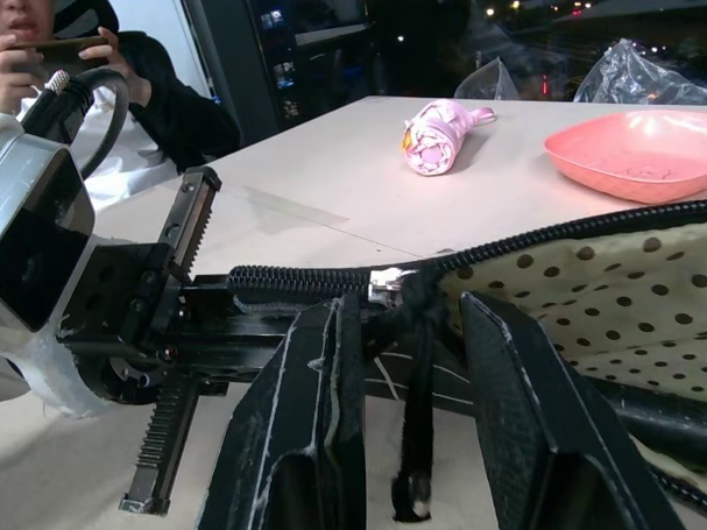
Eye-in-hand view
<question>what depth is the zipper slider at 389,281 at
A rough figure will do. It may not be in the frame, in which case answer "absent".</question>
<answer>Around 10 centimetres</answer>
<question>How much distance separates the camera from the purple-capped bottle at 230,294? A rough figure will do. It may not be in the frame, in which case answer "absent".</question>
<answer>absent</answer>
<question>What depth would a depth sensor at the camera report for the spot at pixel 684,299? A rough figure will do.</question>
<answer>Around 9 centimetres</answer>
